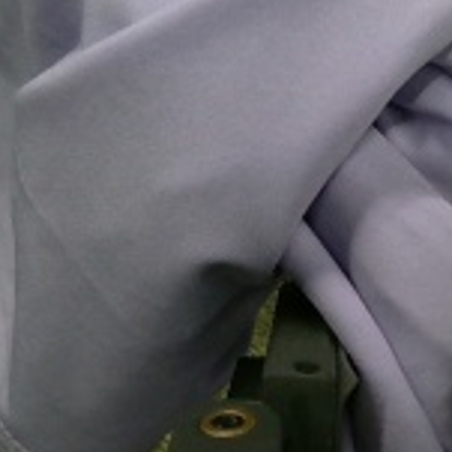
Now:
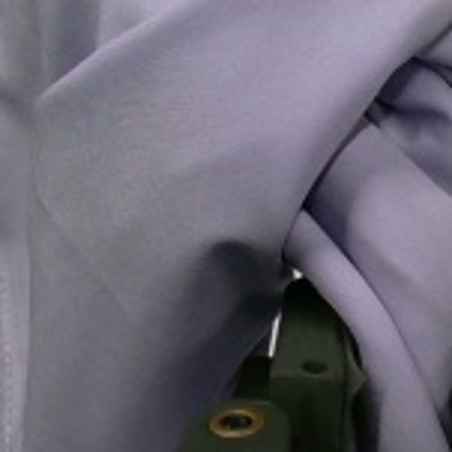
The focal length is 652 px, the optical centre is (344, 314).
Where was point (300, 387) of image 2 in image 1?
on the gripper
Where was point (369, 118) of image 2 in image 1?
moved
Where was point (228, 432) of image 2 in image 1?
on the gripper
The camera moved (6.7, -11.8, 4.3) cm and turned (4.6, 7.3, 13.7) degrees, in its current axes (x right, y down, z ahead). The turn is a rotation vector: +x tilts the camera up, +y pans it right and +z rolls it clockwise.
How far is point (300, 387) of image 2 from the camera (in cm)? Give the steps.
Same point in image 1: it moves with the camera, so can't triangulate
Estimated depth ≈ 7.8 cm
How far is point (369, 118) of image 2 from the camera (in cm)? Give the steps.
Same point in image 1: it moved, so can't triangulate
Estimated depth ≈ 9.4 cm
